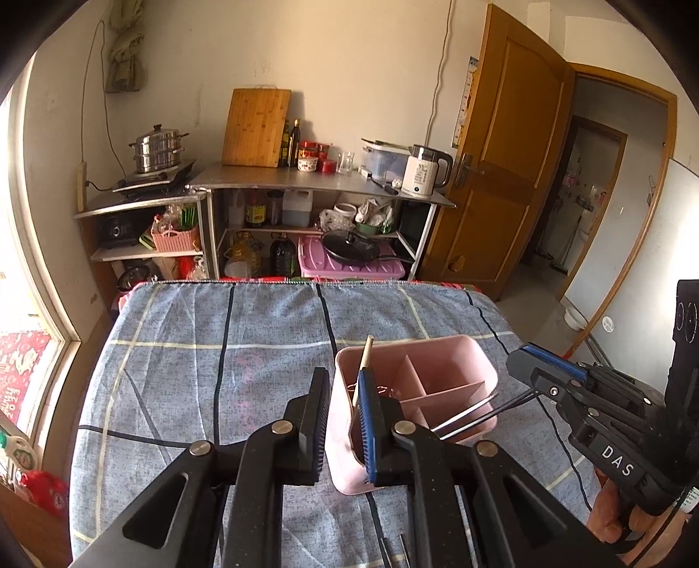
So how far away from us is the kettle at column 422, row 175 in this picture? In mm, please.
1050
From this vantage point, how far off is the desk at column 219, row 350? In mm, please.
355
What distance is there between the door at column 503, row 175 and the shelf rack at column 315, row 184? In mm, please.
1040
